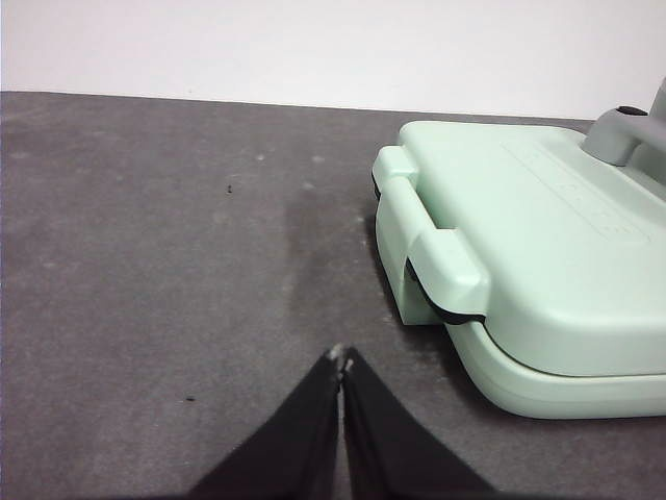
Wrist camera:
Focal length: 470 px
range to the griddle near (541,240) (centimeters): 24.3
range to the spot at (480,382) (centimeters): 23.8
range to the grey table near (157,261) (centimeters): 34.4
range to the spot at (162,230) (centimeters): 37.9
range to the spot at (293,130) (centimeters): 59.8
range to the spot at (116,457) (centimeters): 21.9
